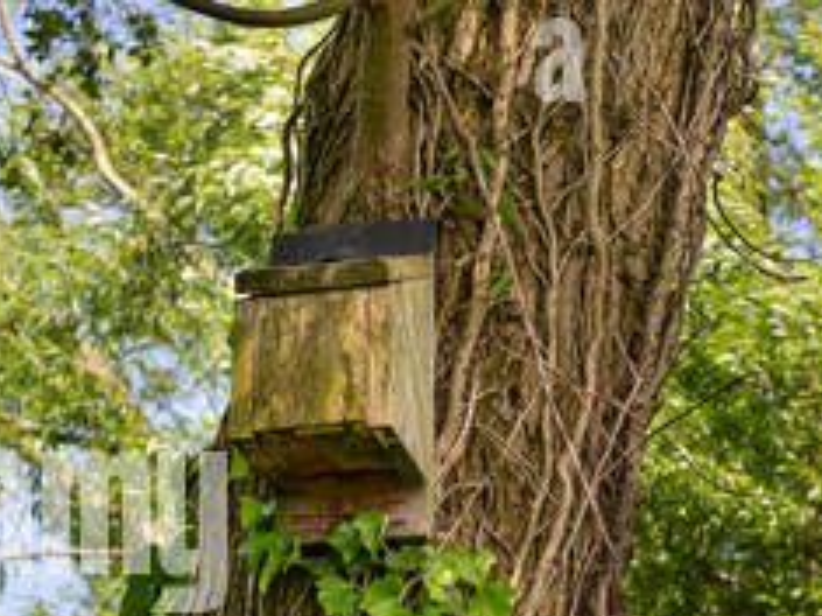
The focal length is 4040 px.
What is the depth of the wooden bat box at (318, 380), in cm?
467.6
